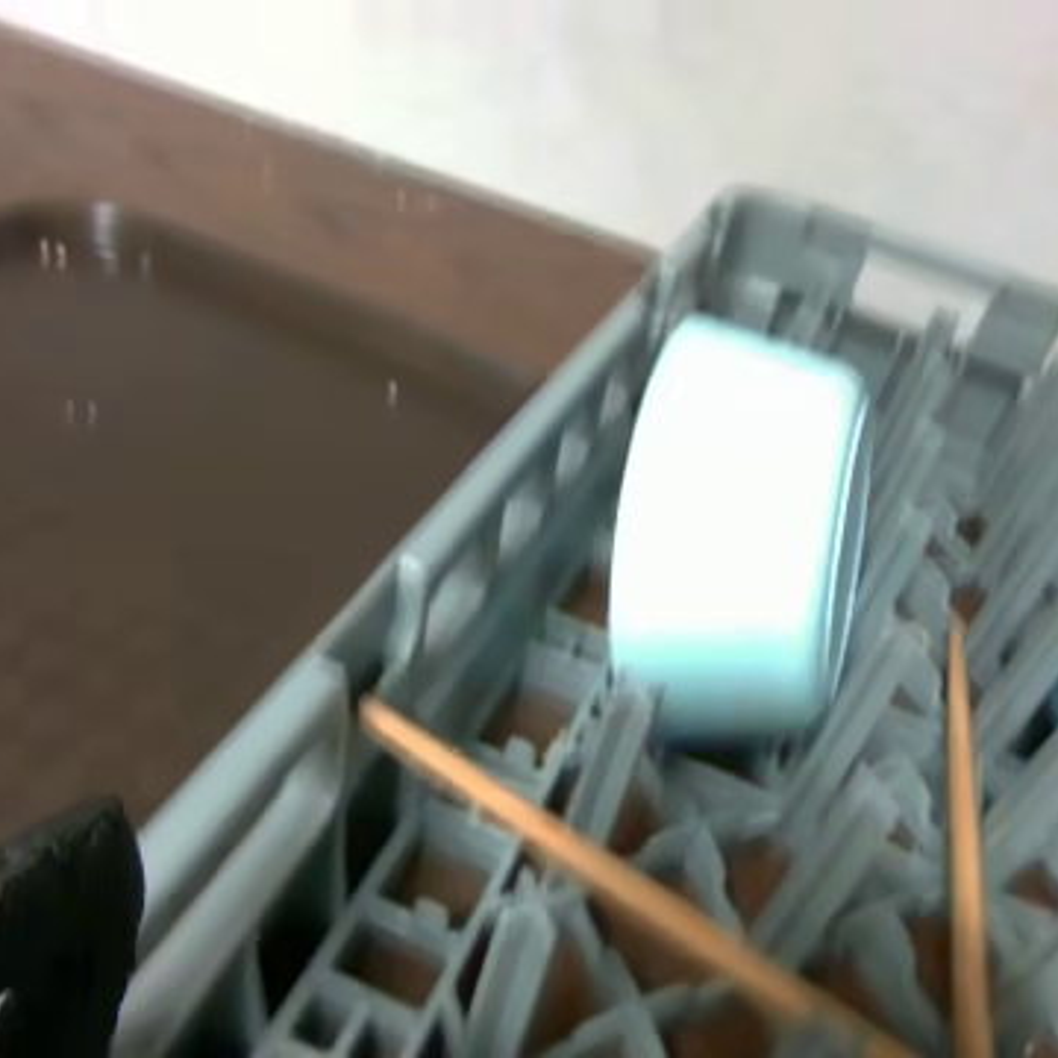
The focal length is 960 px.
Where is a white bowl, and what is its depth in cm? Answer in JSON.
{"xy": [742, 509], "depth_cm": 21.7}
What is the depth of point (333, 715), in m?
0.178
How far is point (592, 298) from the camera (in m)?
0.545
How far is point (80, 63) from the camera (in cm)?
63.8
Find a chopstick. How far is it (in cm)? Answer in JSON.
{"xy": [636, 897], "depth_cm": 19.5}
